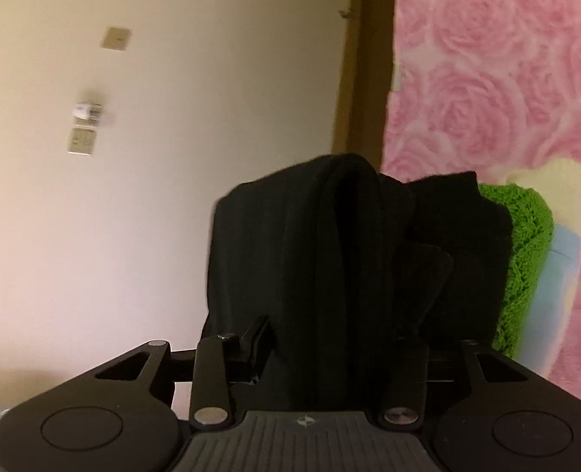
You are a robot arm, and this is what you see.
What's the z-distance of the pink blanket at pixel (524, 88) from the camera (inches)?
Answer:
About 9.2 in.
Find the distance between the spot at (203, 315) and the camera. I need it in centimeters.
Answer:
Close to 111.7 cm.
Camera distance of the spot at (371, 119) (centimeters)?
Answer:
Looks like 120.9 cm.
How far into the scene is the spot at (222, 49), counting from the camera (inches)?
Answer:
About 41.2 in from the camera.
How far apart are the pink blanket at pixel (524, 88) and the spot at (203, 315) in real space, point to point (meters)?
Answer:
Looks like 1.134 m.
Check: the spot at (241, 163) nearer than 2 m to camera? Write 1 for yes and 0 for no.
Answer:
1
